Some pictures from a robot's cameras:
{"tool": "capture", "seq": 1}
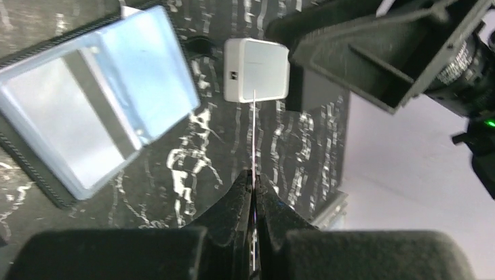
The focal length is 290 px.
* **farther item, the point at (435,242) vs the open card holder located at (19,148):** The open card holder located at (19,148).
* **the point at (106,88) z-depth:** 0.215m.
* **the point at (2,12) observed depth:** 0.173m.
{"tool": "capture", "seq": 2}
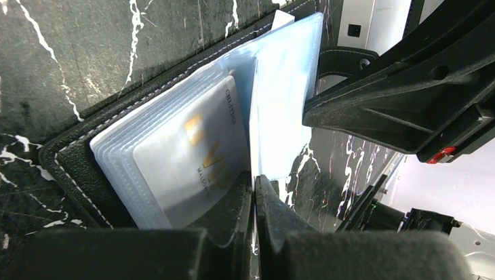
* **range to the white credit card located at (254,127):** 0.141m.
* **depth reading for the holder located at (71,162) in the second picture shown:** 0.096m.
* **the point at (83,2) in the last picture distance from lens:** 0.085m.
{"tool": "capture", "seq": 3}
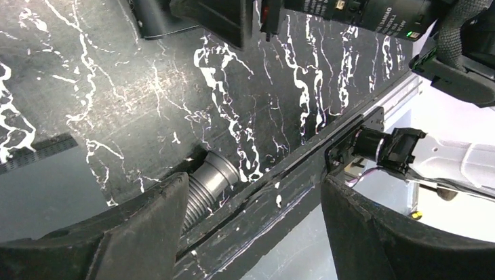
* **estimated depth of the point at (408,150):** 0.486m.
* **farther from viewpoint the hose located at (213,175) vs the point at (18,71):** The hose located at (213,175).
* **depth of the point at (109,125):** 0.301m.
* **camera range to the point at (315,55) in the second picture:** 0.177m.
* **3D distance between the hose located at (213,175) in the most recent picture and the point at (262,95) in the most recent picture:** 0.141m.
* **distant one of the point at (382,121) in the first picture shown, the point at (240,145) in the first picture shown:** The point at (382,121) in the first picture shown.
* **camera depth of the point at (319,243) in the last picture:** 0.640m.
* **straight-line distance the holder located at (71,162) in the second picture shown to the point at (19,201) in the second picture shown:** 0.017m.
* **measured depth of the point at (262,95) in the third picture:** 0.421m.
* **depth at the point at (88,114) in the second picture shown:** 0.096m.
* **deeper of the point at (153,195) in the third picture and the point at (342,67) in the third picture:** The point at (342,67) in the third picture.
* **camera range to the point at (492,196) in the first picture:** 0.261m.
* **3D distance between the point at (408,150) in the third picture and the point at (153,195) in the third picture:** 0.487m.
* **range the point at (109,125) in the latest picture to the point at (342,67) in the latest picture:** 0.401m.
